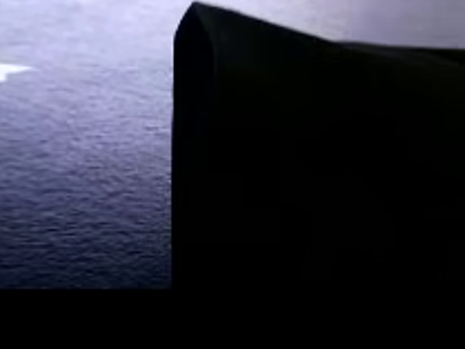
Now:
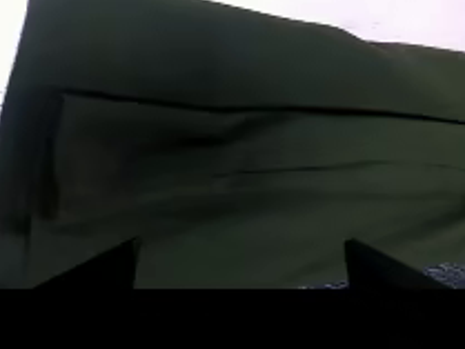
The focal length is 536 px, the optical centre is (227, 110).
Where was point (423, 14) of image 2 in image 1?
out of view
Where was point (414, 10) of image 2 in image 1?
out of view
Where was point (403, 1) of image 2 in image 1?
out of view
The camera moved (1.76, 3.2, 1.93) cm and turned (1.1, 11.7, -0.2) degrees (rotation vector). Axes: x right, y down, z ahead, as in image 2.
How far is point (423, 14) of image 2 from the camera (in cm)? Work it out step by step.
In image 1: out of view, so can't triangulate
Depth by eye ~ 35.4 cm
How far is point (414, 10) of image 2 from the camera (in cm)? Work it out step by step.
In image 1: out of view, so can't triangulate
Depth by eye ~ 34.9 cm
